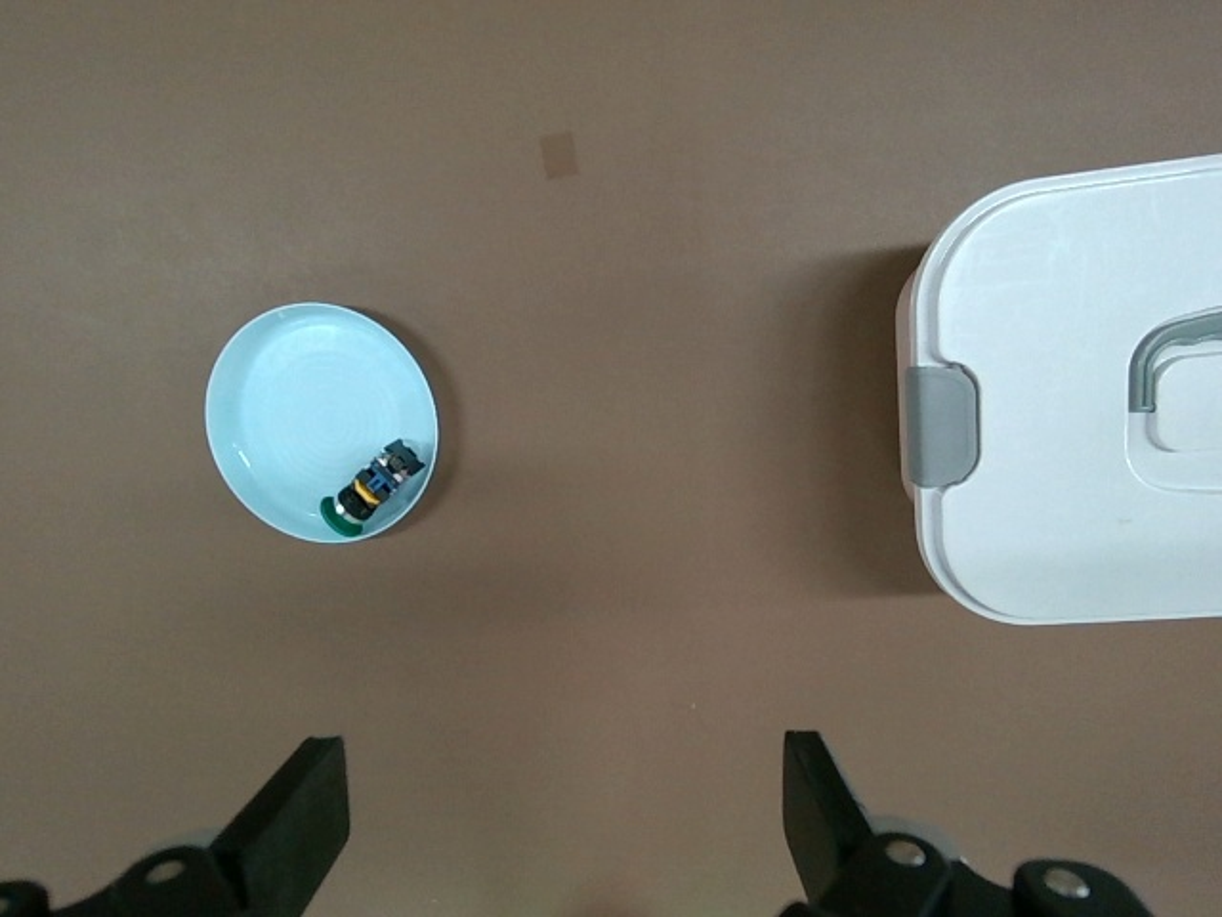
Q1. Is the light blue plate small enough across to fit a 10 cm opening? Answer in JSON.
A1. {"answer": false}

